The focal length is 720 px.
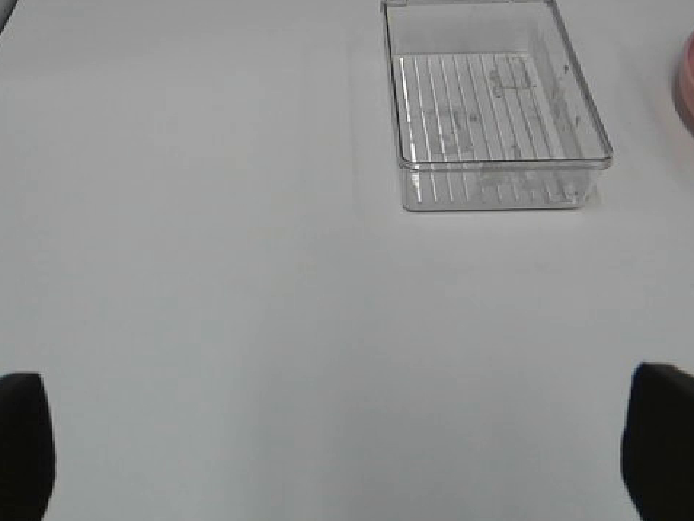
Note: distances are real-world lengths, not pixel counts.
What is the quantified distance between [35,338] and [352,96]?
28.7cm

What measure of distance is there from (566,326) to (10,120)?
16.55 inches

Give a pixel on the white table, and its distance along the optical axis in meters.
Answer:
(240,278), 0.445 meters

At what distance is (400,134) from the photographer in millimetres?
475

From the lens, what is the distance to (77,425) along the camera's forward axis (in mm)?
385

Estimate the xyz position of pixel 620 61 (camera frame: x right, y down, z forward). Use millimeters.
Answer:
(223, -162, 585)

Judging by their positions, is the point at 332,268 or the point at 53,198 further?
the point at 53,198

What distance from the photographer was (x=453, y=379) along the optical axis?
15.89 inches

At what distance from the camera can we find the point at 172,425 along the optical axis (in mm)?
385

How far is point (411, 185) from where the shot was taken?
1.554 ft

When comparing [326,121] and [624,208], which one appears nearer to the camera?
[624,208]

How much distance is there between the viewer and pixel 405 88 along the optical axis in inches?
22.10

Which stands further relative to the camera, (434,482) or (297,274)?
(297,274)

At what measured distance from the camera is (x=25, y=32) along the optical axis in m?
0.601

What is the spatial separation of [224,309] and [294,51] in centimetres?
25.8

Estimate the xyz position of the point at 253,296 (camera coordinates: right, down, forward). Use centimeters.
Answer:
(-5.7, 2.2, 43.6)

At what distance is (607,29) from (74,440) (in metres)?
0.520

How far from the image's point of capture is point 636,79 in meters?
0.571
